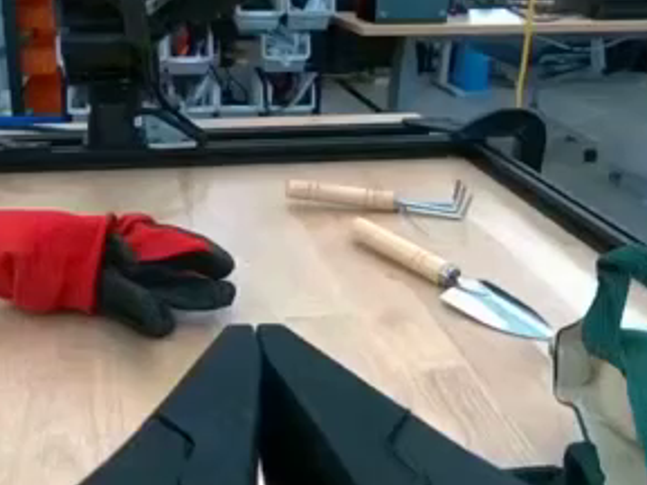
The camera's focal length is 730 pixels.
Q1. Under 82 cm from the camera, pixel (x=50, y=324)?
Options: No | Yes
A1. Yes

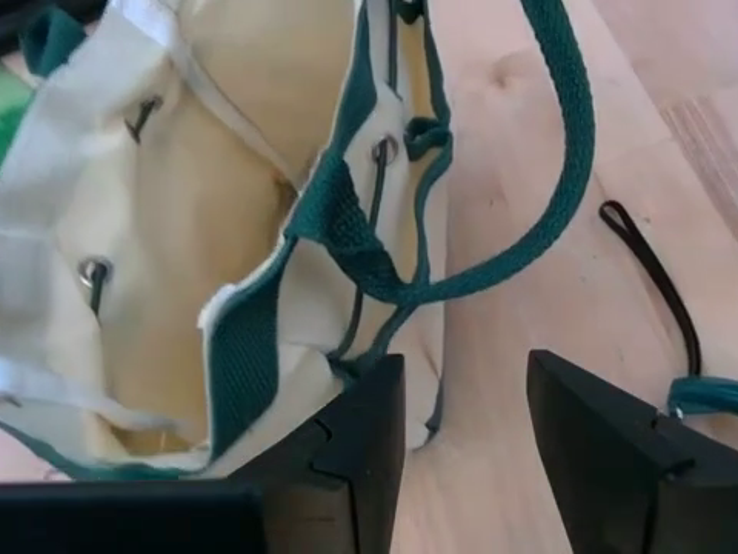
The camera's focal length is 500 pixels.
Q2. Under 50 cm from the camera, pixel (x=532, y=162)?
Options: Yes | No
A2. Yes

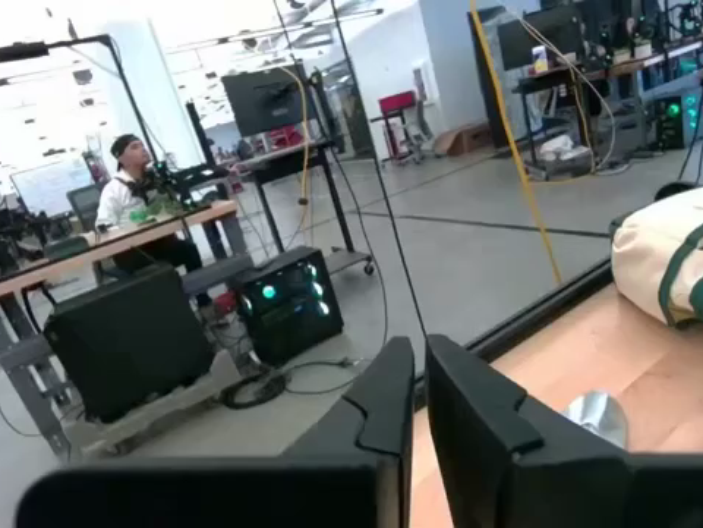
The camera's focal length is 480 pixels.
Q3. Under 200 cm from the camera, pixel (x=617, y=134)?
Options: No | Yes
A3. No

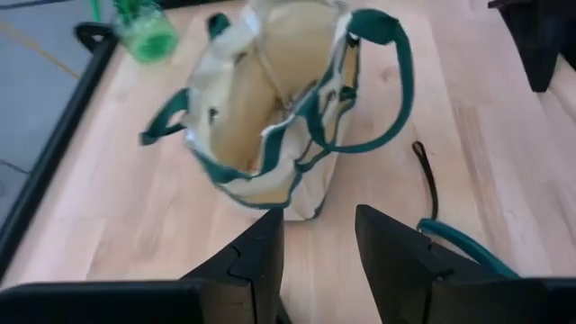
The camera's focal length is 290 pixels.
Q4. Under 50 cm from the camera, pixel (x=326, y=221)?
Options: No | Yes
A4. Yes

